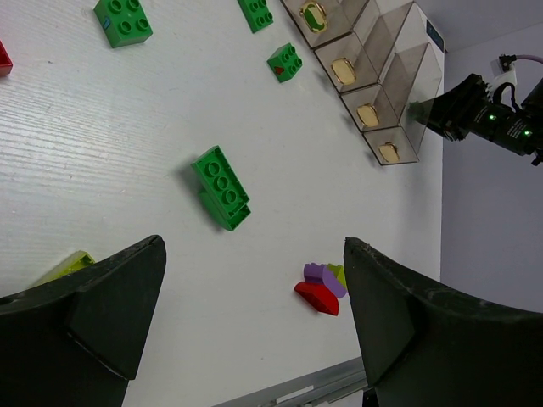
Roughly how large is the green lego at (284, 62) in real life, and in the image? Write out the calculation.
Real span ≈ 3.5 cm
Opposite edges: (277, 50), (293, 76)
Apparent span = √((293 − 277)² + (76 − 50)²) = 31 px
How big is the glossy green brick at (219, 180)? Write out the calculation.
Real span ≈ 6.4 cm
Opposite edges: (204, 154), (237, 211)
Apparent span = √((237 − 204)² + (211 − 154)²) = 66 px
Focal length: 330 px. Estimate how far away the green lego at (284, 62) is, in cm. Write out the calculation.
Depth = focal length × real span ÷ apparent span = 330 × 3.5 ÷ 31 = 37.3 cm
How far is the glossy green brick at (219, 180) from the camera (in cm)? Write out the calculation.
Depth = focal length × real span ÷ apparent span = 330 × 6.4 ÷ 66 = 32.0 cm
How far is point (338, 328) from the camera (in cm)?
49.0
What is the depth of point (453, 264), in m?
0.790
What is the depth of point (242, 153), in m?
0.371
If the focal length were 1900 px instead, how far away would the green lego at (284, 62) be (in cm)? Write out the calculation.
Depth = focal length × real span ÷ apparent span = 1900 × 3.5 ÷ 31 = 214.5 cm
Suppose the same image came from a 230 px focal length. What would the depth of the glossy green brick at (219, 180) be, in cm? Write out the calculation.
Depth = focal length × real span ÷ apparent span = 230 × 6.4 ÷ 66 = 22.3 cm
